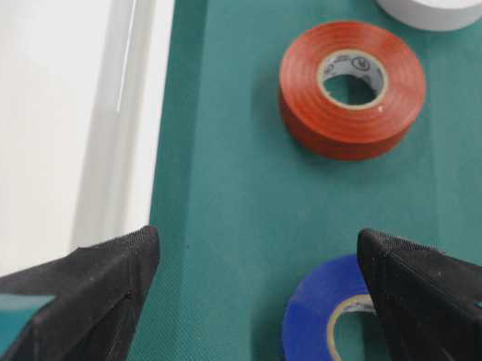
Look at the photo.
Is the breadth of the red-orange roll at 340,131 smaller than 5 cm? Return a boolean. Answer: False
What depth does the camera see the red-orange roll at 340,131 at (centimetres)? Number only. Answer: 28.5
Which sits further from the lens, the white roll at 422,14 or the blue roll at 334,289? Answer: white roll
